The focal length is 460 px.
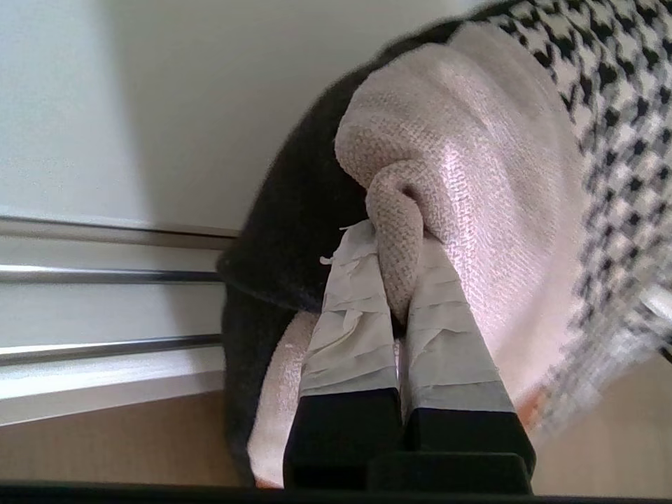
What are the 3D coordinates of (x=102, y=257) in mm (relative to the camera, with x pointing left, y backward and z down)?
(165, -324, 4)

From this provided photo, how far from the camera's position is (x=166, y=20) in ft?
1.20

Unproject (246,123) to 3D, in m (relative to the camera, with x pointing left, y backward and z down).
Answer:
(0.077, -0.394, -0.110)

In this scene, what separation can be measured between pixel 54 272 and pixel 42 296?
1.7 centimetres

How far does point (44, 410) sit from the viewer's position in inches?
12.39

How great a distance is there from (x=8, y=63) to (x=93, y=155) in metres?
0.07

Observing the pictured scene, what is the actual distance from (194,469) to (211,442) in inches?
1.03

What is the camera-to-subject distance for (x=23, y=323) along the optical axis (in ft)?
0.94

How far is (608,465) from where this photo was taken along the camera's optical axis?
1.06 meters

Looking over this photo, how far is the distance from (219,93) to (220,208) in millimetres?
97

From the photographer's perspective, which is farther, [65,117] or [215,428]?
[215,428]

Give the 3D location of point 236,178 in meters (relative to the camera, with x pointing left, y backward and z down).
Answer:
(0.084, -0.389, -0.062)

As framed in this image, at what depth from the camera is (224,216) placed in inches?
15.04

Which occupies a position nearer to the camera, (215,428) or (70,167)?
(70,167)

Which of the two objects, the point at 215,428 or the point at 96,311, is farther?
the point at 215,428

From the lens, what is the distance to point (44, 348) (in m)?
0.29

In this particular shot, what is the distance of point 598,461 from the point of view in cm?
104.1

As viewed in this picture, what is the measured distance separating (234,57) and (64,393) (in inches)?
11.37

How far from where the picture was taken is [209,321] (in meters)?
0.37

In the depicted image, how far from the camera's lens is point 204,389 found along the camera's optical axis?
0.39 m

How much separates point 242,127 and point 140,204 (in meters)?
0.11
